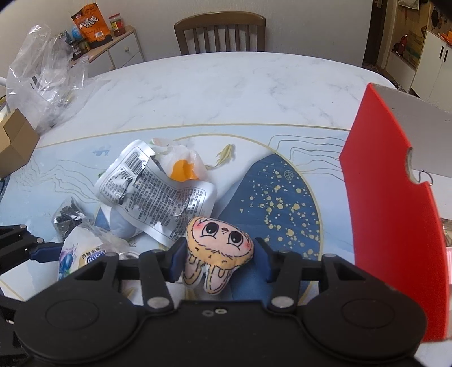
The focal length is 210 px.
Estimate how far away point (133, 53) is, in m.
0.879
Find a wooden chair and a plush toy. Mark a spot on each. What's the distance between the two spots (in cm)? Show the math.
Wooden chair: at (220, 19), depth ≈ 76.9 cm
Plush toy: at (219, 250), depth ≈ 12.8 cm
Difference across the image ≈ 88.3 cm
Depth difference = 76.9 - 12.8 = 64.1 cm
Distance = √(difference across the image² + depth difference²) = √(88.3² + 64.1²) = 109.1 cm
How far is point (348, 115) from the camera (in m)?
0.274
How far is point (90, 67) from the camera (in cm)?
60.5
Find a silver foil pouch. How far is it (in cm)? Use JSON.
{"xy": [154, 195], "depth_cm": 17.0}
